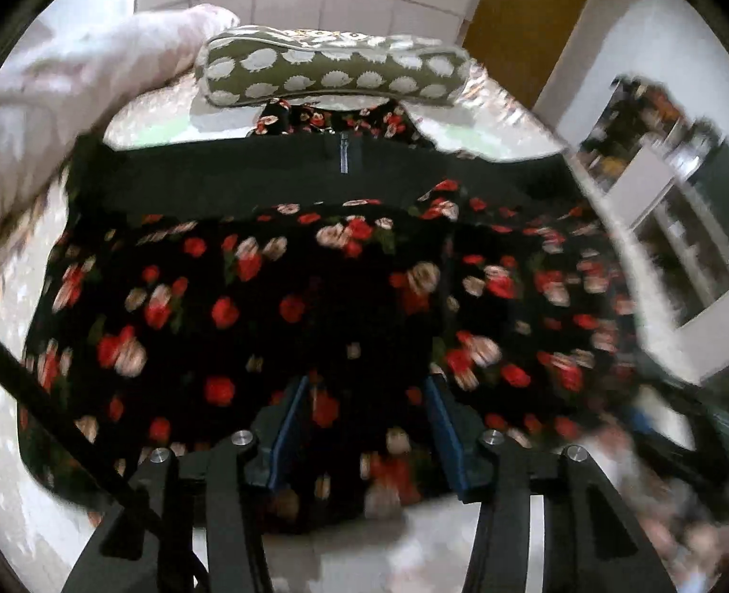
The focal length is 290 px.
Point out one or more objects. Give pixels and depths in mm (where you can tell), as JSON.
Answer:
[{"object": "pink blanket", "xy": [84, 90]}, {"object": "dress", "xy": [284, 291], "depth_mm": 128}, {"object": "green pillow", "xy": [332, 66], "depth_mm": 294}, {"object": "bed", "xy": [18, 472]}]

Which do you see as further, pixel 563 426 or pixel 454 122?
pixel 454 122

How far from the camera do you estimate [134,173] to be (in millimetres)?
165

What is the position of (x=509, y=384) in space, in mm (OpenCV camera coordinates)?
(73, 44, 130)

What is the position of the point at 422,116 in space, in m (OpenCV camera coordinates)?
(0.083, -0.262, 0.361)

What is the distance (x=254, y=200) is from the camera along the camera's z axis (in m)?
0.189

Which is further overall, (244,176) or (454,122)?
(454,122)

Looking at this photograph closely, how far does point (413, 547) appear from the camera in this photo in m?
0.110

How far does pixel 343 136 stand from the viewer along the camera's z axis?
0.232 meters

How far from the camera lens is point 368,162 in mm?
230

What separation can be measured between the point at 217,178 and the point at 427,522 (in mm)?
264

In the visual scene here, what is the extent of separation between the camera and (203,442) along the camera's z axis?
0.307 ft

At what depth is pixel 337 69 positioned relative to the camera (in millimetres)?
298

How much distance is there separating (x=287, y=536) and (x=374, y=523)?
0.045 meters

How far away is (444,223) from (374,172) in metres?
0.110

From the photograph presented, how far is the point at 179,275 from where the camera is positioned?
123mm

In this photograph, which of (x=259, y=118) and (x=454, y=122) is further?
(x=454, y=122)
